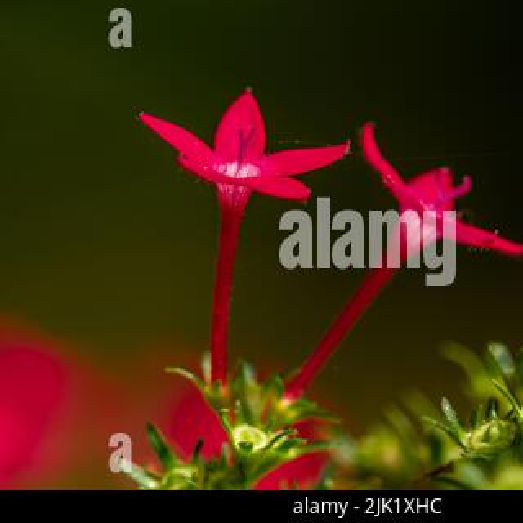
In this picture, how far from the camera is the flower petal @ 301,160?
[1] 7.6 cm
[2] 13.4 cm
[2]
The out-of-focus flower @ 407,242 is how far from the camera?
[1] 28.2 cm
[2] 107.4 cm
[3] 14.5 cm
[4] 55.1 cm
[3]
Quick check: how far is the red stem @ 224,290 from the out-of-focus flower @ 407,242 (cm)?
1.8 cm
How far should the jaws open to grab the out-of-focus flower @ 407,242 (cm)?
1.8 cm
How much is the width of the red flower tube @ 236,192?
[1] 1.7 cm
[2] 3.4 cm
[1]
